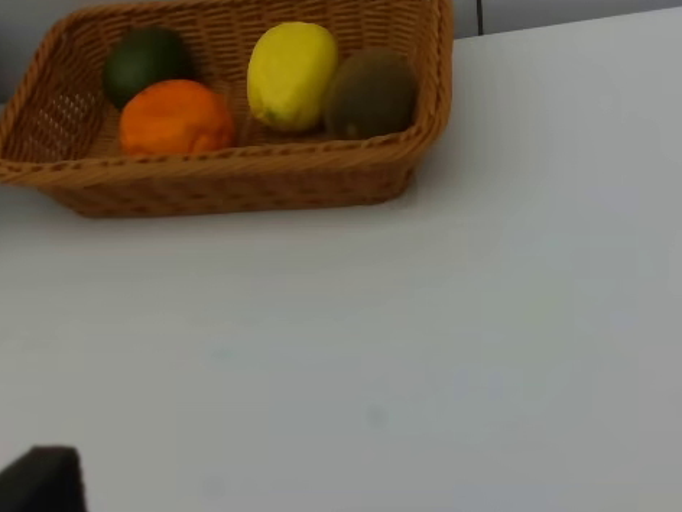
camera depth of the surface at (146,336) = 0.503 m
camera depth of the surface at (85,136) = 0.643 m
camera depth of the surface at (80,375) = 0.490 m
